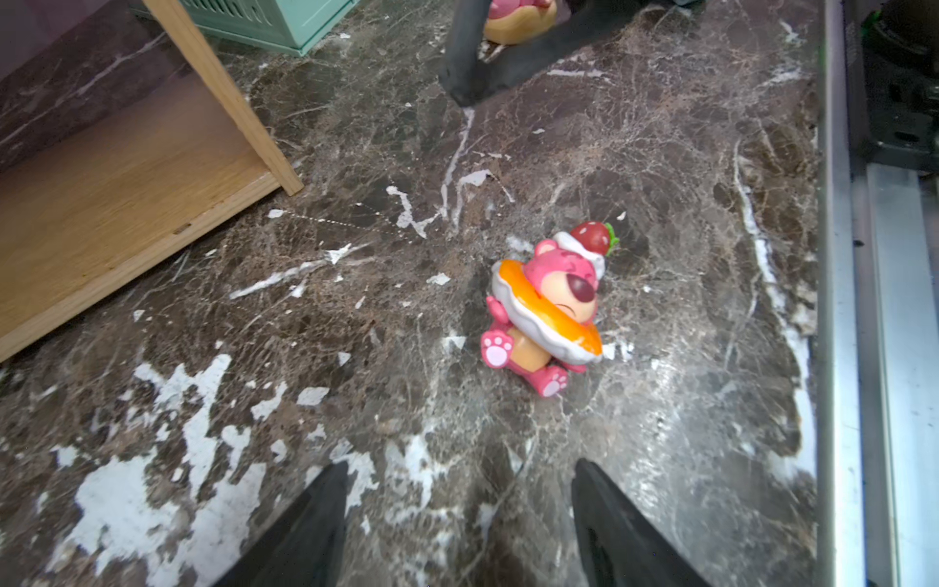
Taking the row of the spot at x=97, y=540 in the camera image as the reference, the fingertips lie above it.
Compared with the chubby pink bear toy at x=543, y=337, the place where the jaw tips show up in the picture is lower.
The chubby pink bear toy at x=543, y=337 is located 5 cm from the end effector's fingertips.
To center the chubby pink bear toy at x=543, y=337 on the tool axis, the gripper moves 3 cm to the right and 2 cm up.
